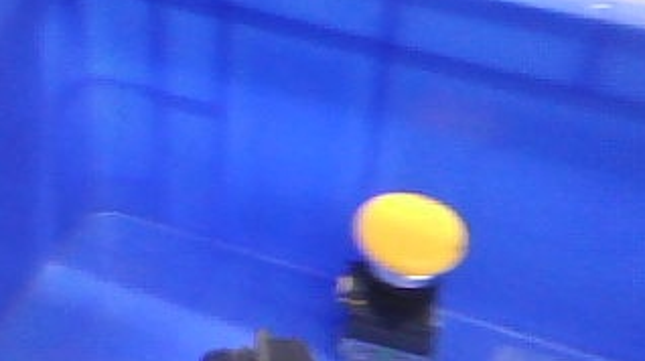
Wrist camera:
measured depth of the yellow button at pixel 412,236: 356 mm.
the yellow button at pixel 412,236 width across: 40 mm.
